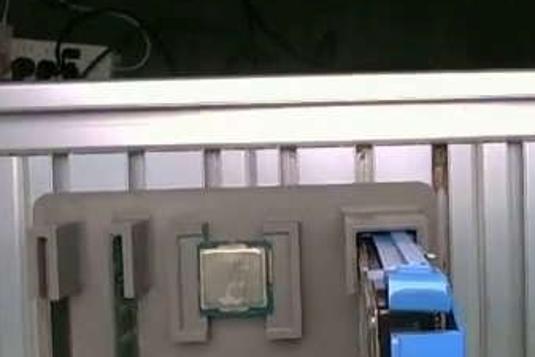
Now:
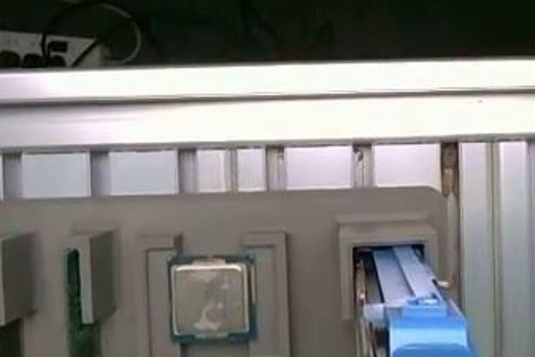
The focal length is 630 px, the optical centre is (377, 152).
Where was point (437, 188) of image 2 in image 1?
[428, 183]
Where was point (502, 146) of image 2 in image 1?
[485, 147]
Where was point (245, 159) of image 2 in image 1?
[262, 158]
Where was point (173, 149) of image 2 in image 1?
[200, 150]
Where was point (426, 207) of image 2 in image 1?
[419, 199]
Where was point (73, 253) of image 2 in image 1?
[117, 237]
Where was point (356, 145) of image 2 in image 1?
[358, 146]
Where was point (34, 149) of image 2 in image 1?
[80, 150]
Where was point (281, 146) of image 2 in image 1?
[293, 147]
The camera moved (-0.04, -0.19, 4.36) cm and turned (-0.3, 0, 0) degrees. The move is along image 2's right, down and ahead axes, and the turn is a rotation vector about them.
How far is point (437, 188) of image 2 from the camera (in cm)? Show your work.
In image 1: (428, 183)
Lens distortion: small
With the camera's turn undone = (428, 183) rotated by (0.3, 0, 0) degrees = (428, 180)
Parallax in x = 428 - 437 = -9 px, too small to triangulate
Estimated depth: about 28.7 cm
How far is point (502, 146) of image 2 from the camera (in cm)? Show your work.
In image 1: (485, 147)
Lens distortion: small
With the camera's turn undone = (485, 147) rotated by (0.3, 0, 0) degrees = (485, 144)
Parallax in x = 485 - 502 = -17 px
Pixels from centre = 485 - 377 = 108 px
Depth = (focal length * move right - pixels from centre * move ahead) / parallax = (630 * (-0.04) - 108 * 4.36) / (-17) = (-25.2 - 470.88) / (-17) = -496.08 / (-17) = 29.2 cm
